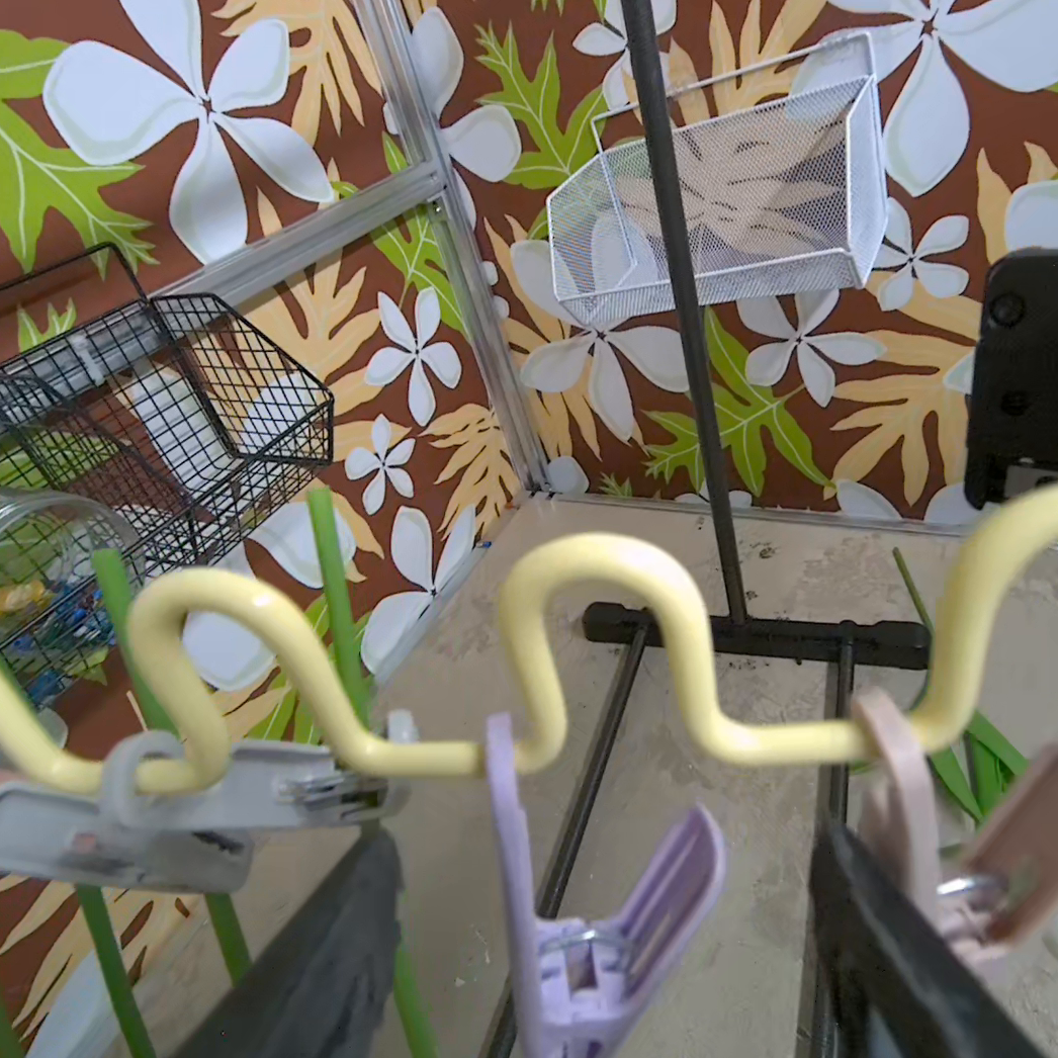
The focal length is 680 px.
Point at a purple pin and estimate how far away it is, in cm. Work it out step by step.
Pixel: (597, 937)
Edges: (509, 930), (714, 906)
Span in pixels = √((714 − 509)² + (930 − 906)²) = 206 px
Actual span ≈ 2.7 cm
Distance from the camera = focal length × actual span ÷ span in pixels = 680 × 2.7 ÷ 206 = 8.9 cm
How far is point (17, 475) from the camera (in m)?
0.44
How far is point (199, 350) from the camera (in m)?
0.55
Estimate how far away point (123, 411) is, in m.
0.50
